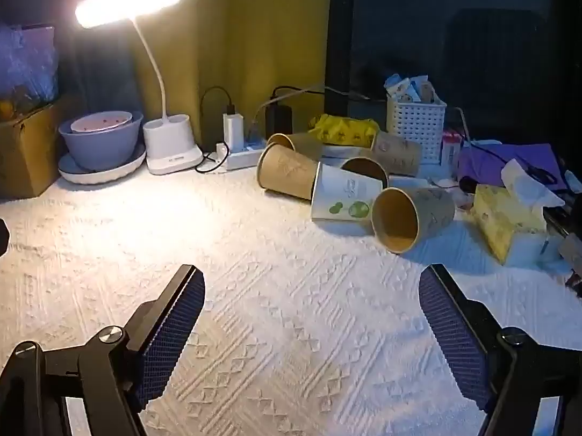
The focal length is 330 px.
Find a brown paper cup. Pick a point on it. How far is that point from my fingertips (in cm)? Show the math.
Where the fingertips would meet: at (312, 270), depth ≈ 12.9 cm
Brown paper cup: at (287, 172), depth ≈ 45.1 cm
Forward = object depth - fingertip depth = 45.1 - 12.9 = 32.2 cm
Right of the fingertips ≈ -3.1 cm
Down from the fingertips ≈ -4.6 cm
Straight-line distance = sqrt(forward^2 + right^2 + down^2) = sqrt(32.2^2 + (-3.1)^2 + (-4.6)^2) = 32.7 cm
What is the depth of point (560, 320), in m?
0.236
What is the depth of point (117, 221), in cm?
39.2
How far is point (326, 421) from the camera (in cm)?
18.2
